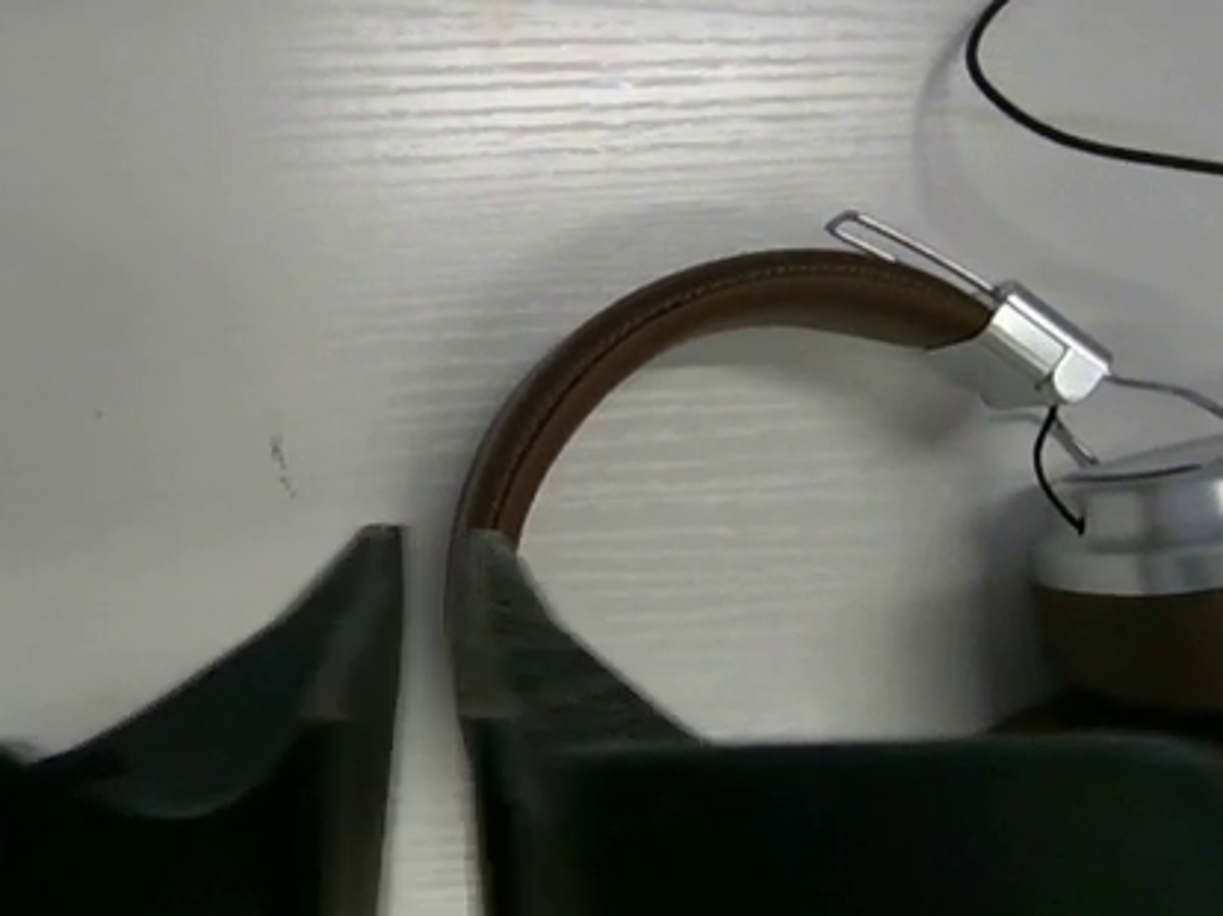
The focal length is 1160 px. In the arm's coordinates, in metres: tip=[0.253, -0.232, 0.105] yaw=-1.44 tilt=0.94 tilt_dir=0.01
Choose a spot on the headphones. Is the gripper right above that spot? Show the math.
Headphones: pixel (1215, 577)
Spot straight below the gripper: (372, 520)
Offset right in the image ≈ 0.152 m
Offset up in the image ≈ -0.012 m
Image right, in the arm's axes = (cos(yaw), sin(yaw)) = (cos(-1.44), sin(-1.44)) = (0.130, -0.991)
Image up, in the arm's axes = (-sin(yaw), cos(yaw)) = (0.991, 0.130)
Move = offset right × image right + offset up × image up = 0.152 × (0.130, -0.991) + (-0.012) × (0.991, 0.130) = (0.008, -0.152) m
New position = tip + move = (0.253, -0.232) + (0.008, -0.152) = (0.261, -0.384) m
Distance to move = √(0.008² + (-0.152)²) = 0.152 m
Lined up (within 0.02 m)? 0.152 ≥ 0.02, so no
